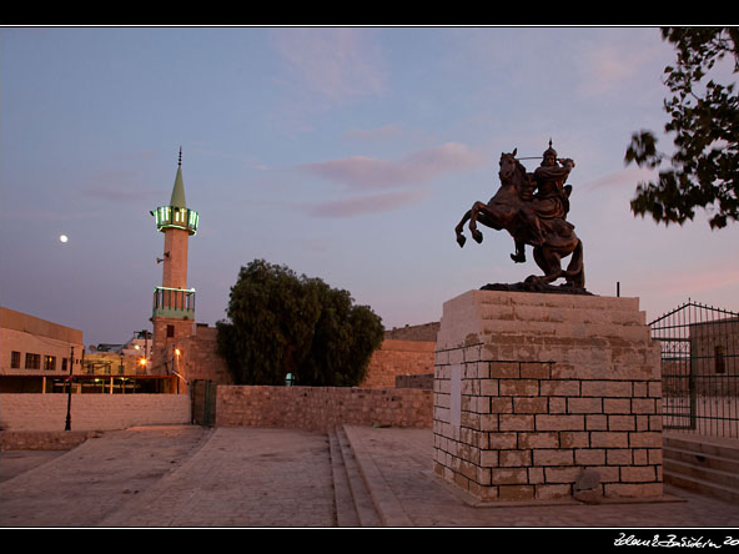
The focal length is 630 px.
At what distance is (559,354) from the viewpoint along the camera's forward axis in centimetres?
674

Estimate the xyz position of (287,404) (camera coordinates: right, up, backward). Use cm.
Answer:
(-263, -411, -2032)

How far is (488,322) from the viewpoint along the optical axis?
22.1 ft

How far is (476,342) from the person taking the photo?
6.84 metres

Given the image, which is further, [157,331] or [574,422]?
[157,331]

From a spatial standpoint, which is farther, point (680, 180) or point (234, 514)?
point (234, 514)

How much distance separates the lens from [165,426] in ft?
73.2

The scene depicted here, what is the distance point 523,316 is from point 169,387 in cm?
2378

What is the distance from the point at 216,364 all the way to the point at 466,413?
2397 cm

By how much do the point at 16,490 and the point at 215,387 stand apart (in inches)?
493

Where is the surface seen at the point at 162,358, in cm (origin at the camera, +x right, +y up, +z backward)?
(-1106, -438, -3393)

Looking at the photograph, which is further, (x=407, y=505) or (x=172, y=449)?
(x=172, y=449)

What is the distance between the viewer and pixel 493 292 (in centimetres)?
693

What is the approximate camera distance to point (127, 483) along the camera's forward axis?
11159 mm

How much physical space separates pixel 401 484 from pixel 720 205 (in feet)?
15.8

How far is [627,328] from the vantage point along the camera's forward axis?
274 inches

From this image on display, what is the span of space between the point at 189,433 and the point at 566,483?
15476mm

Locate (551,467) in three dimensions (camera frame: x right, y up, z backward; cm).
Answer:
(189, -198, -656)

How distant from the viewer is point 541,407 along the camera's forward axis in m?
6.61

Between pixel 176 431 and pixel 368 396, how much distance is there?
6.80m

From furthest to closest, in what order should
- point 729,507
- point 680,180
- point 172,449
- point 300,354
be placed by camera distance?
point 300,354, point 172,449, point 729,507, point 680,180

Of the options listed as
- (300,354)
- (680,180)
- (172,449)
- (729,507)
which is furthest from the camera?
(300,354)

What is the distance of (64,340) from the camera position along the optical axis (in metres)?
35.7
